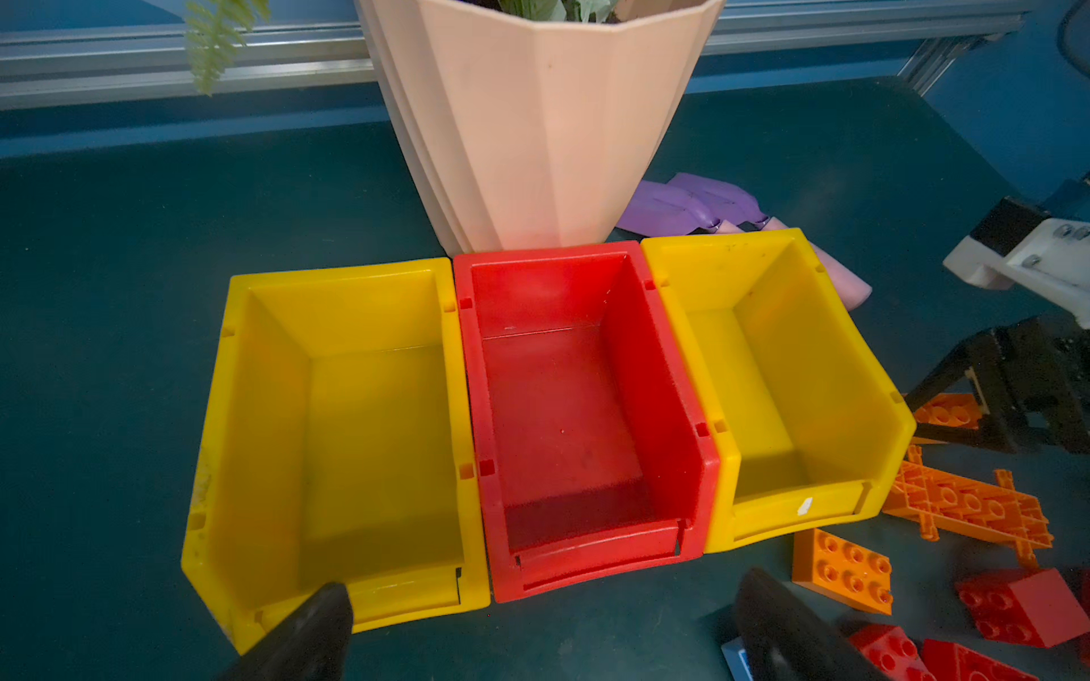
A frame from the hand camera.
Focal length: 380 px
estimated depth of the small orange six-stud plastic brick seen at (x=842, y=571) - 23.5 centimeters
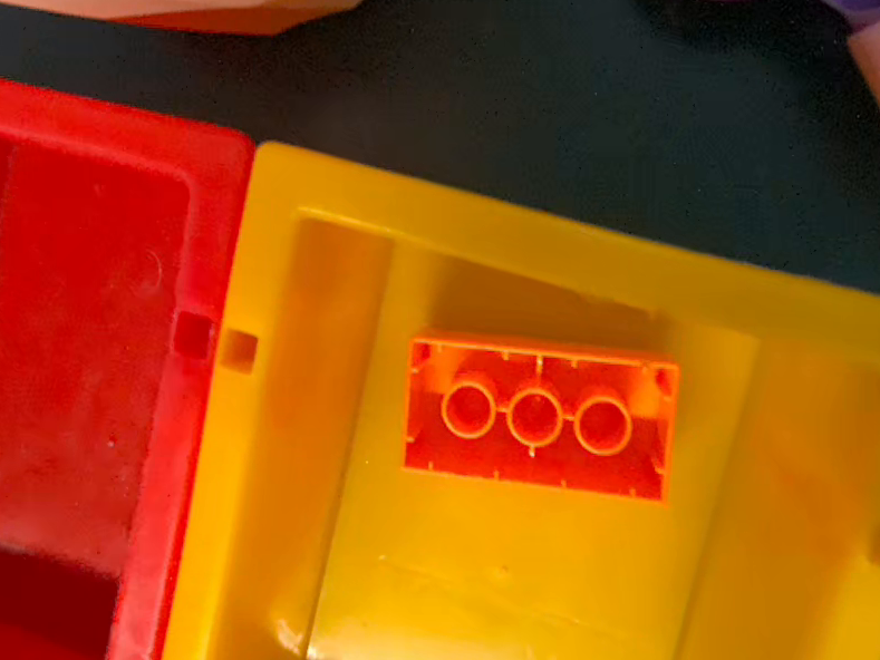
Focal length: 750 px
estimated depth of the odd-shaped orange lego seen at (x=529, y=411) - 17.0 centimeters
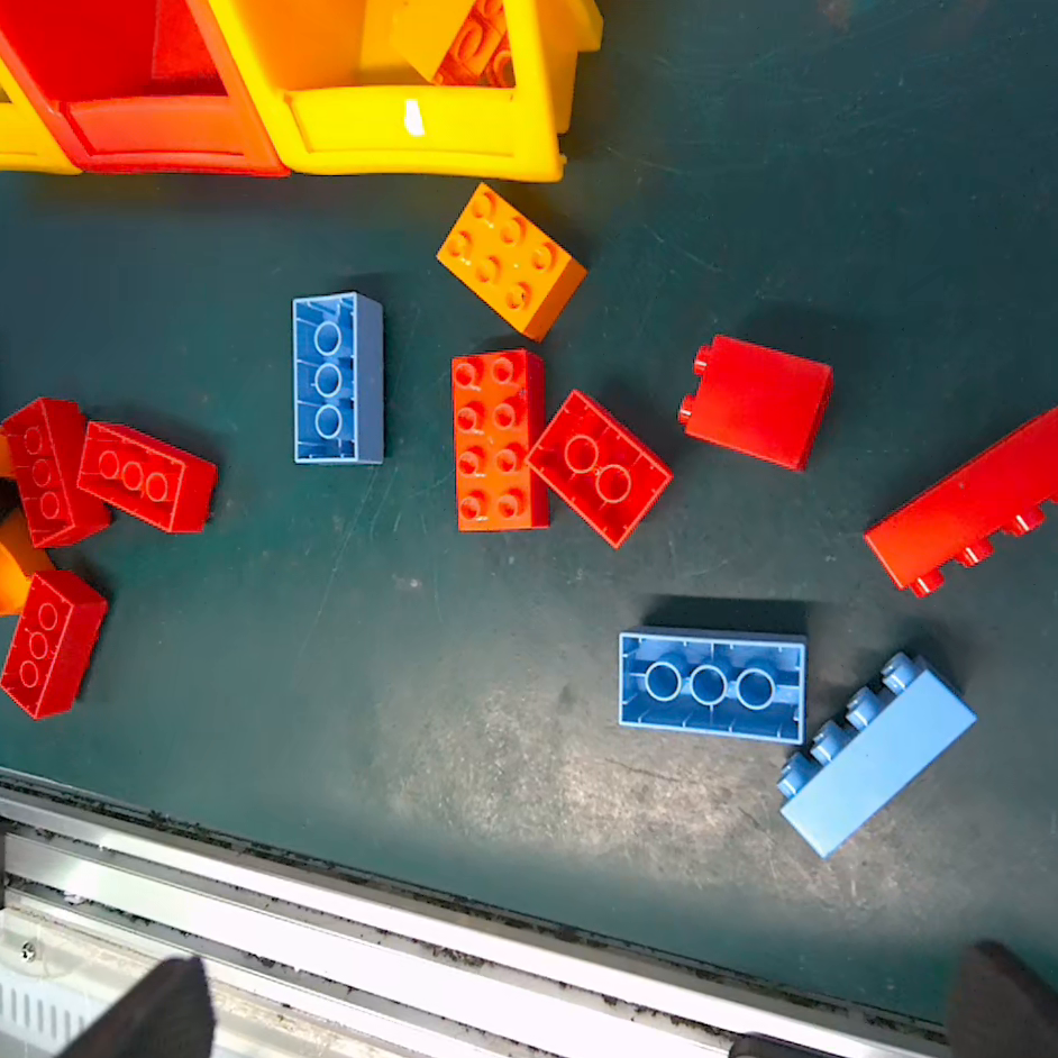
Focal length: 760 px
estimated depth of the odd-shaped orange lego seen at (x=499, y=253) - 28.7 centimeters
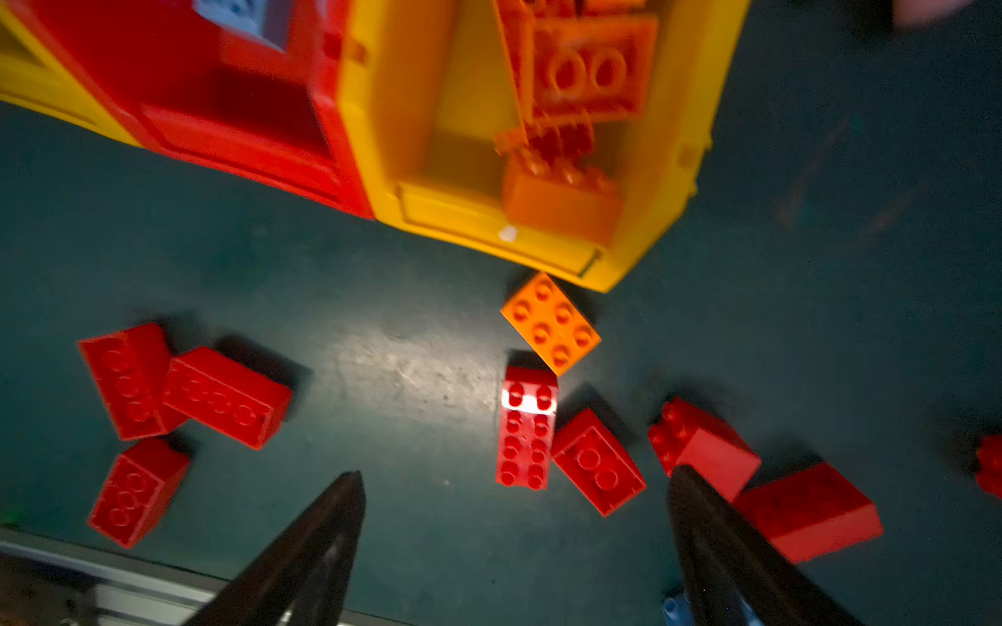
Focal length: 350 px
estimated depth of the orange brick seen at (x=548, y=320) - 19.5 centimeters
